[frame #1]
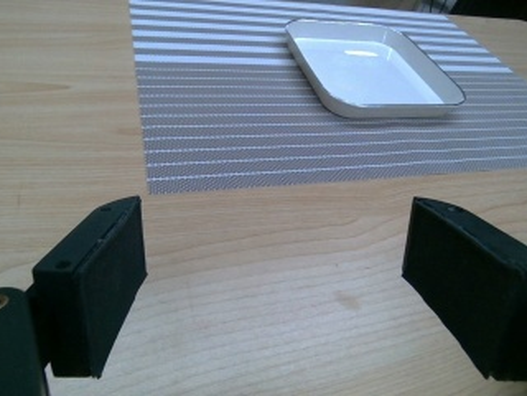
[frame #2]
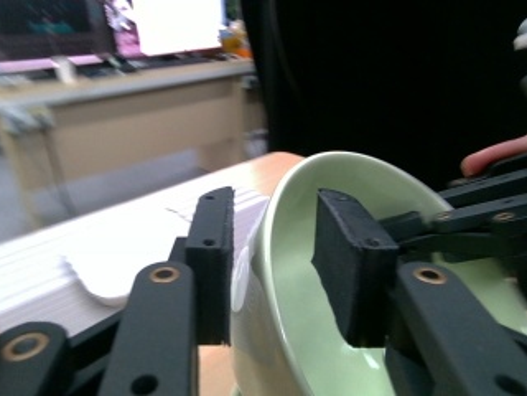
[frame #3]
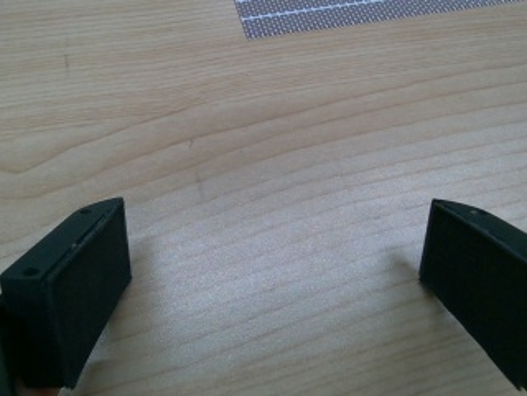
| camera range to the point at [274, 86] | 5.3 in |
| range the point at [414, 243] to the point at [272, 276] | 1.7 in |
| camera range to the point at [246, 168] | 4.6 in |
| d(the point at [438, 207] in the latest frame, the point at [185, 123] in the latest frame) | 3.3 in |
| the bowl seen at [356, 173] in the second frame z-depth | 7.0 in |
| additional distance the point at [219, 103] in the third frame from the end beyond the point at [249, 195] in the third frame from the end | 2.1 in |
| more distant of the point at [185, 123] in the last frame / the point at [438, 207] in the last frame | The point at [185, 123] in the last frame |
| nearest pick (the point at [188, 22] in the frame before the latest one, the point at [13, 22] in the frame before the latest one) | The point at [13, 22] in the frame before the latest one |
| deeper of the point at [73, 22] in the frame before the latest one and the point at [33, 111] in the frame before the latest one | The point at [73, 22] in the frame before the latest one |
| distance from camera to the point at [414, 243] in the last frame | 4.3 in |
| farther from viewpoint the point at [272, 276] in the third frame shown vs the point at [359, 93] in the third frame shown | The point at [359, 93] in the third frame shown |
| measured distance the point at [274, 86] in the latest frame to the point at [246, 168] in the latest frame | 1.5 in |
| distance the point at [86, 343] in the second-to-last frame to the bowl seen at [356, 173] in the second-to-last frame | 5.6 in |
